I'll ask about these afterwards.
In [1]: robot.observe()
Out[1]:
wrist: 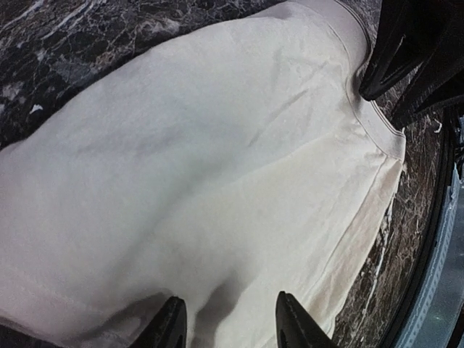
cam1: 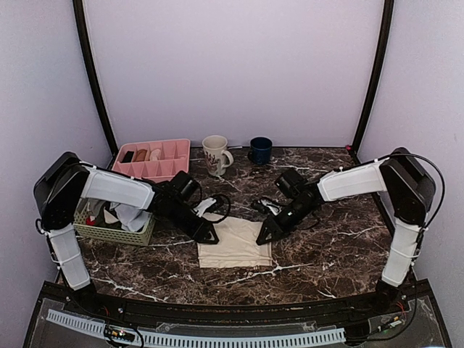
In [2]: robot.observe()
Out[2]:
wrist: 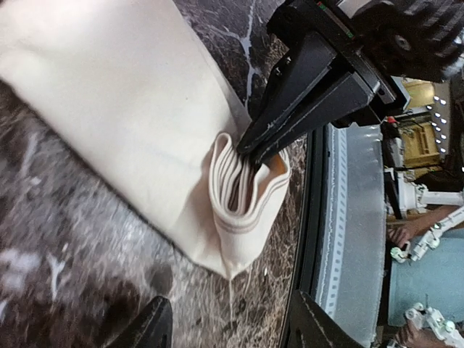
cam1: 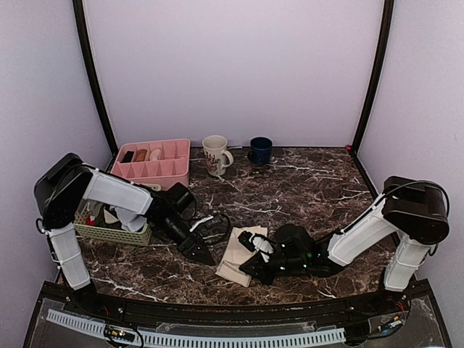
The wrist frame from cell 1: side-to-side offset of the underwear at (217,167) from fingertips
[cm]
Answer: 0.6 centimeters to the left
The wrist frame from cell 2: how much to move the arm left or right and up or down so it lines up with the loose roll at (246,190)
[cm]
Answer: 0.8 centimeters to the right / 2.4 centimeters up
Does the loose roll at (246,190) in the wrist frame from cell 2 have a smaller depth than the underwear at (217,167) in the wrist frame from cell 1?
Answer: nope
